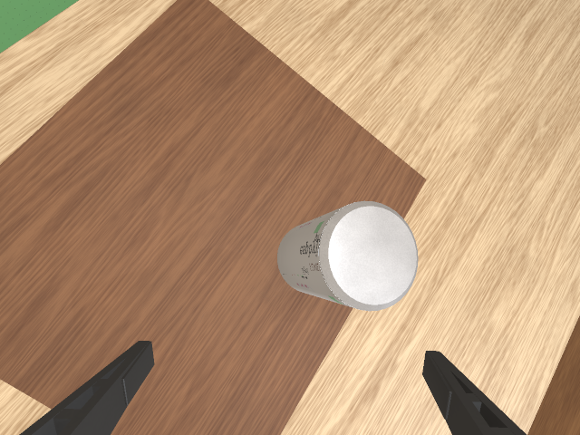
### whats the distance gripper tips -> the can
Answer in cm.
8.3

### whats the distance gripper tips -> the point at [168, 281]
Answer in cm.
18.6

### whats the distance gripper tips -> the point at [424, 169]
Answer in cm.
30.3

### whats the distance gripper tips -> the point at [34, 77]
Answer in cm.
31.2

